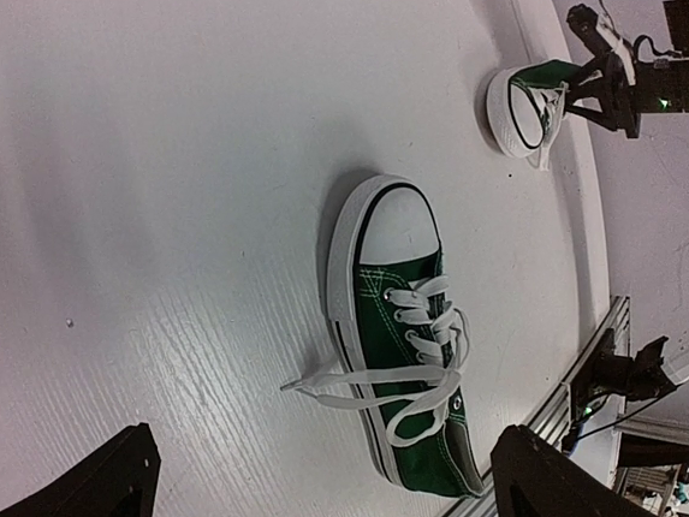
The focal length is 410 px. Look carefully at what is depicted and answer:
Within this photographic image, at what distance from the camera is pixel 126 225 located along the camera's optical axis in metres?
0.198

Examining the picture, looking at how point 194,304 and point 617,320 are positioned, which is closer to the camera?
point 194,304

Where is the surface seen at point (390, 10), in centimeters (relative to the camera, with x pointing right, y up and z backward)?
(4.2, 22.0, -31.6)

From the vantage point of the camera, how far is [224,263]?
0.767ft

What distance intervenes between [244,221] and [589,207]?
0.591 meters

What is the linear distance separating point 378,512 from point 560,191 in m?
0.465

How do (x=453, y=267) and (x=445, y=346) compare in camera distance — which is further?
(x=453, y=267)

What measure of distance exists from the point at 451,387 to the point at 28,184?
0.870 feet

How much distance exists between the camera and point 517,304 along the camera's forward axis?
438 mm

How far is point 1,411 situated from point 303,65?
0.288 meters

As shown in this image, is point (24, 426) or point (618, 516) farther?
point (24, 426)

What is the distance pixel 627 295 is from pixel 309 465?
71.7cm

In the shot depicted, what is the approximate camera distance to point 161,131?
208 mm

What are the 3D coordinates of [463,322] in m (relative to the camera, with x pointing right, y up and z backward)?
(0.088, -0.048, -0.292)

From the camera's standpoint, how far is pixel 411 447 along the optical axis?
0.892ft

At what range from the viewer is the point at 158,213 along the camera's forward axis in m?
0.209

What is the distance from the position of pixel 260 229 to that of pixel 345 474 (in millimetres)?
200

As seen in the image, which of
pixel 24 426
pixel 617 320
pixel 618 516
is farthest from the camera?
pixel 617 320

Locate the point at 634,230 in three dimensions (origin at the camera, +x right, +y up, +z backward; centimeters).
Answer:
(53.8, 4.7, -62.9)

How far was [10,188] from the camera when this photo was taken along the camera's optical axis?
0.518ft

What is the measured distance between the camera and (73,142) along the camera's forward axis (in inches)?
7.01

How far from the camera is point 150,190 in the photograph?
20.6 cm

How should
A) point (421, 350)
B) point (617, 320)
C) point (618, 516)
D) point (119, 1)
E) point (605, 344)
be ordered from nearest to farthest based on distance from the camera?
point (618, 516), point (119, 1), point (421, 350), point (605, 344), point (617, 320)
